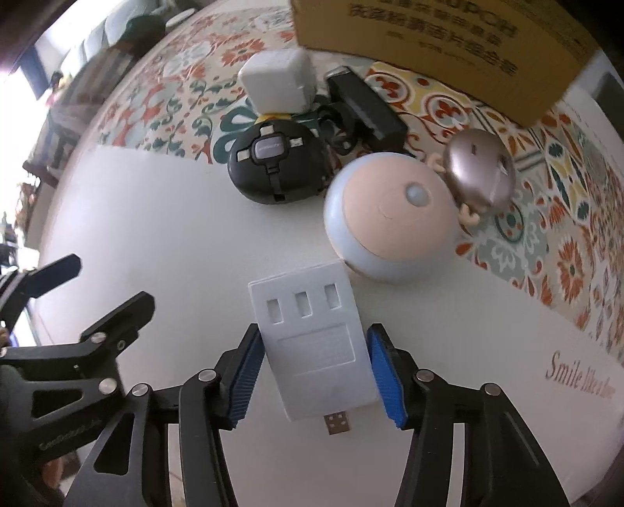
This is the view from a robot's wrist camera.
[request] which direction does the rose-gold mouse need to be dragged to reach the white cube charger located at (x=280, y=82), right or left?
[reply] Left
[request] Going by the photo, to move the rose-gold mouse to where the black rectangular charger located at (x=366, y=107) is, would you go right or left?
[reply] Left
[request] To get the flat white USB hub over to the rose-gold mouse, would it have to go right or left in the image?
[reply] Right
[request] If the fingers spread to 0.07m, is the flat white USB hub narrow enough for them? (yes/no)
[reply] Yes
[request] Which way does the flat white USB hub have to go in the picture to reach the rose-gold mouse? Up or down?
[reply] Up
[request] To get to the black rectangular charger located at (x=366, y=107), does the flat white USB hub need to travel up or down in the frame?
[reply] Up
